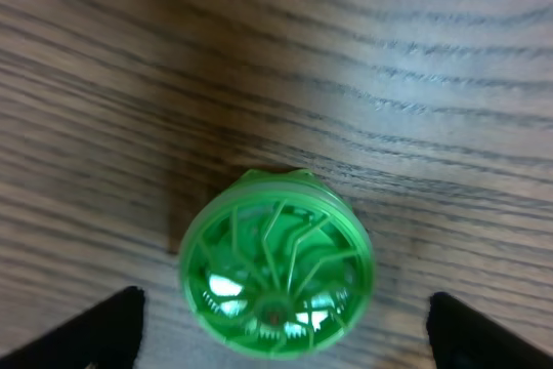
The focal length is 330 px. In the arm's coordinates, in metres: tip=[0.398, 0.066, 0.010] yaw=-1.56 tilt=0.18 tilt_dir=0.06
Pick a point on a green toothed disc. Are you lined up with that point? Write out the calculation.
Green toothed disc: pixel (277, 261)
Going straight down, the gripper lands at: (284, 303)
Offset right in the image ~ -0.002 m
Offset up in the image ~ 0.017 m
Image right, in the arm's axes = (cos(yaw), sin(yaw)) = (cos(-1.56), sin(-1.56)) = (0.011, -1.000)
Image up, in the arm's axes = (-sin(yaw), cos(yaw)) = (1.000, 0.011)
Move = offset right * image right + offset up * image up = -0.002 * (0.011, -1.000) + 0.017 * (1.000, 0.011) = (0.017, 0.002) m
Goal = tip + move = (0.398, 0.066) + (0.017, 0.002) = (0.415, 0.068) m
Distance to move = sqrt(0.017**2 + 0.002**2) = 0.017 m
Lined up (within 0.02 m)? 0.017 < 0.02, so yes
